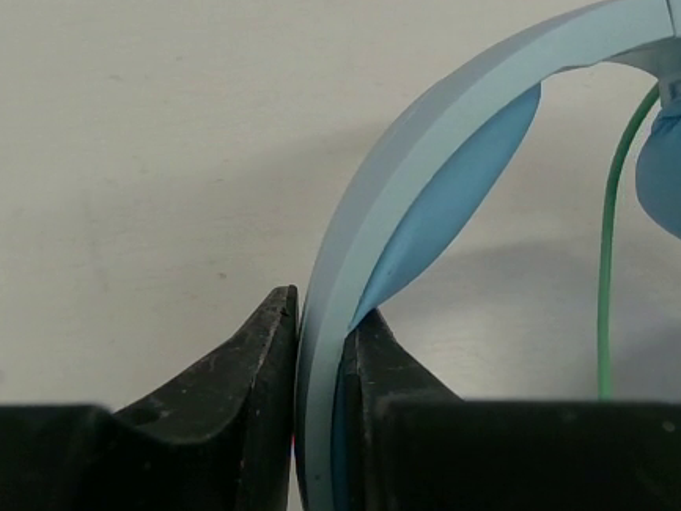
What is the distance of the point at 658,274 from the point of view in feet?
0.929

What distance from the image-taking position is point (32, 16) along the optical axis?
34.4 cm

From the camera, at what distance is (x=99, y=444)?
0.039 m

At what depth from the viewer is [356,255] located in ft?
0.363

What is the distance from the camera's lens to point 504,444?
0.034 meters

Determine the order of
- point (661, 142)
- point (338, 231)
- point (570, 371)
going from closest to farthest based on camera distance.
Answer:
point (338, 231)
point (661, 142)
point (570, 371)

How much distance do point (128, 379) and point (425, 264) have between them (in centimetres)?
20.9

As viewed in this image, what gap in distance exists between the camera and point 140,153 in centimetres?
31.7

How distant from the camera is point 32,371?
292 millimetres

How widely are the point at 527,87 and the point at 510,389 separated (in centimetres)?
19.2

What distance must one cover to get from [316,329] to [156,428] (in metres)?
0.045

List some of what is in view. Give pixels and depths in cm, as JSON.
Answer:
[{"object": "headphones", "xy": [516, 47], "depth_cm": 11.2}]

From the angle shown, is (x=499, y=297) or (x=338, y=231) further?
(x=499, y=297)

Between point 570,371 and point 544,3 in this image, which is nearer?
point 570,371

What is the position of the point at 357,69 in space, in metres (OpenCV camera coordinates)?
(0.009, -0.097, 0.321)

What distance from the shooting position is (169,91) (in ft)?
1.068

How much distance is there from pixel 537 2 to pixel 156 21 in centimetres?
20.8

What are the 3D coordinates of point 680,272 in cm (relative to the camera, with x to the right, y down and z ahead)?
(15.7, 0.8, 28.3)
